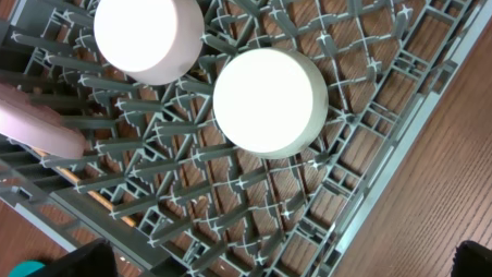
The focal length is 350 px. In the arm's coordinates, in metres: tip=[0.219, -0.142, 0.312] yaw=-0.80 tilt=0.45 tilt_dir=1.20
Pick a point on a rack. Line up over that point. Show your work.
Rack: at (395, 98)
Going straight down, the gripper lands at: (338, 154)
Offset right in the picture ≈ 0.062 m
Offset up in the picture ≈ 0.062 m
Picture right, in the arm's axes = (cos(yaw), sin(yaw)) = (cos(-0.80), sin(-0.80)) = (0.697, -0.717)
Picture up, in the arm's axes = (-sin(yaw), cos(yaw)) = (0.717, 0.697)
Move = offset right × picture right + offset up × picture up = 0.062 × (0.697, -0.717) + 0.062 × (0.717, 0.697) = (0.088, -0.001) m
New position = tip + move = (0.219, -0.142) + (0.088, -0.001) = (0.307, -0.143) m
Length of the move = √(0.088² + (-0.001)²) = 0.088 m
Lined up before moving (within 0.02 m)? 0.088 ≥ 0.02, so no
